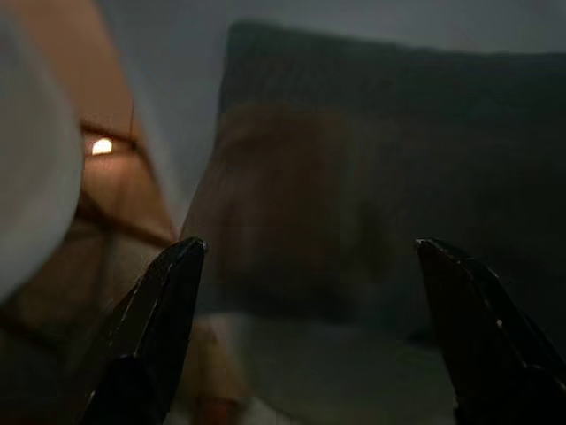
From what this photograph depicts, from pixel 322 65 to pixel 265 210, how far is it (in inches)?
5.03

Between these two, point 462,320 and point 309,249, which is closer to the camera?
point 462,320

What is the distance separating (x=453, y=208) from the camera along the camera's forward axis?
20.9 centimetres

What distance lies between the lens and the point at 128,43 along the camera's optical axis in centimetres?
27.5

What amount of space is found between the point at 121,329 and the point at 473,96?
259 mm

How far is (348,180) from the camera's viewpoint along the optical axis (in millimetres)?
221

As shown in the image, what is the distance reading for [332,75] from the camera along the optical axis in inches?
10.52

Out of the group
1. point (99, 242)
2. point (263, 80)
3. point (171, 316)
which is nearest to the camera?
point (171, 316)

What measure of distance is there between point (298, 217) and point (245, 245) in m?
0.037

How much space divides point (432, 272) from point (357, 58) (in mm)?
221

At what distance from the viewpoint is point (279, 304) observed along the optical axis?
8.65 inches

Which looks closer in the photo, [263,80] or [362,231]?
[362,231]

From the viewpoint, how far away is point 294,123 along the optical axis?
0.245m

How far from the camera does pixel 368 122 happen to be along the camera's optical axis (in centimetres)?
23.9

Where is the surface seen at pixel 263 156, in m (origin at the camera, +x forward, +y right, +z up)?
(0.238, -0.014, 0.036)

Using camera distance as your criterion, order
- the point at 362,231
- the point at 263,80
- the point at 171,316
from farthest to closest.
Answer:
1. the point at 263,80
2. the point at 362,231
3. the point at 171,316

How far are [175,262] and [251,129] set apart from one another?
17.9 centimetres

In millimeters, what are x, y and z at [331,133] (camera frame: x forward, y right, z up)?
(237, 30, 51)

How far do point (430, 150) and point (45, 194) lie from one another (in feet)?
1.219

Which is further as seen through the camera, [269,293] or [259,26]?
[259,26]

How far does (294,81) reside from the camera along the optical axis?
26.9 centimetres

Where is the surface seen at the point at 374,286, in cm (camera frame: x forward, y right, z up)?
(20.7, 5.1, -4.3)

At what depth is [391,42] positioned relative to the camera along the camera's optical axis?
294 mm
